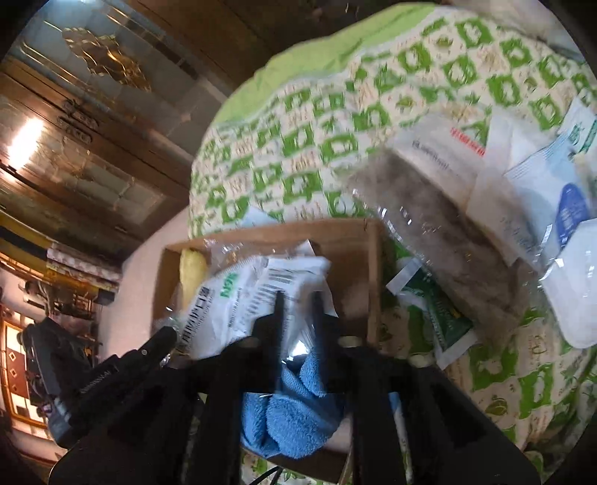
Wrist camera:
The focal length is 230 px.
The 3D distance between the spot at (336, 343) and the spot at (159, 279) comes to 295 millimetres.
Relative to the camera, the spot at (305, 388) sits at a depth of 125 millimetres.
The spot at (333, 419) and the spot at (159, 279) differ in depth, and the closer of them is the spot at (333, 419).
